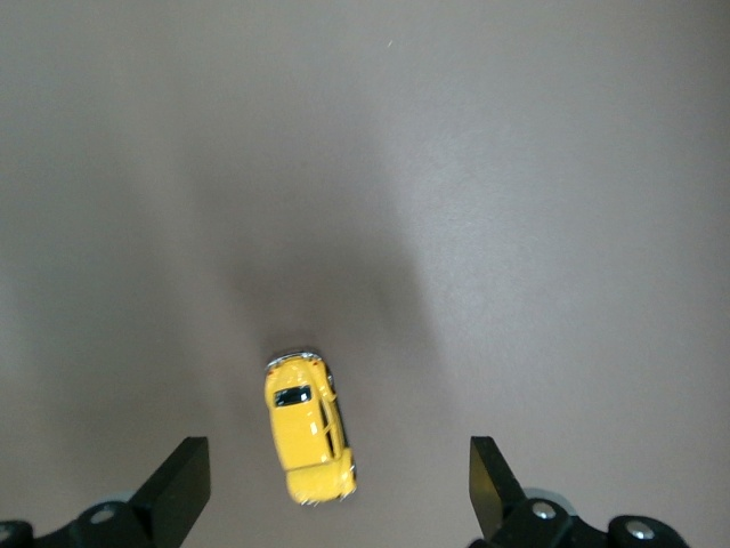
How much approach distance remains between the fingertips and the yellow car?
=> Approximately 0.123 m.
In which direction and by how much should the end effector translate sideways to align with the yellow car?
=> Left by 0.027 m.
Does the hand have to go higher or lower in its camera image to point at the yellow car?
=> Down.
